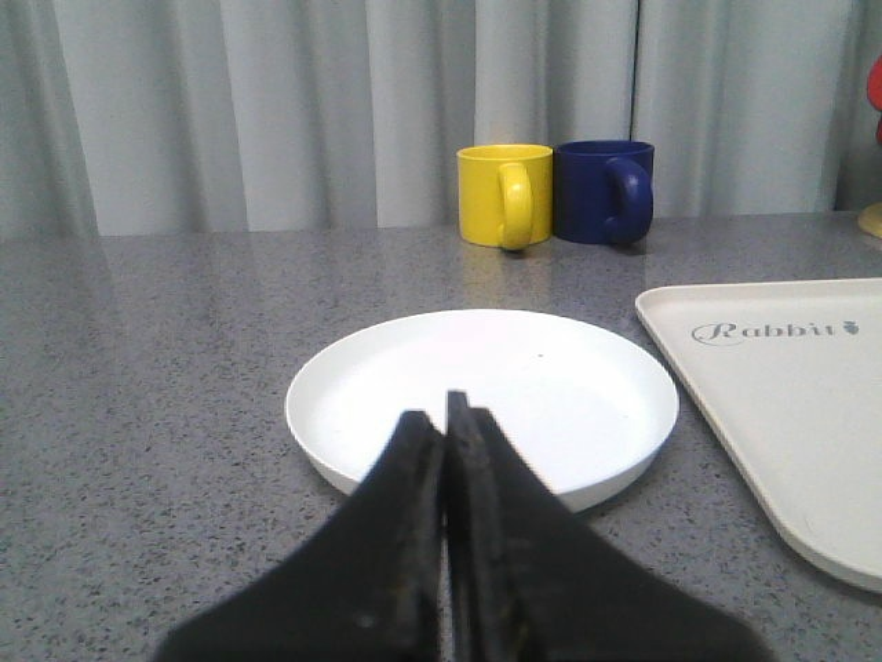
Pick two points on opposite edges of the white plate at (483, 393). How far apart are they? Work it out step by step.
Real span: about 18.1 cm
Opposite edges: (286, 391), (675, 420)
Apparent span = sqrt((675 - 286)^2 + (420 - 391)^2) = 390 px
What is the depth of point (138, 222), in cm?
70.0
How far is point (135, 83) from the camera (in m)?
0.650
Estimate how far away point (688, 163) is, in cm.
68.1
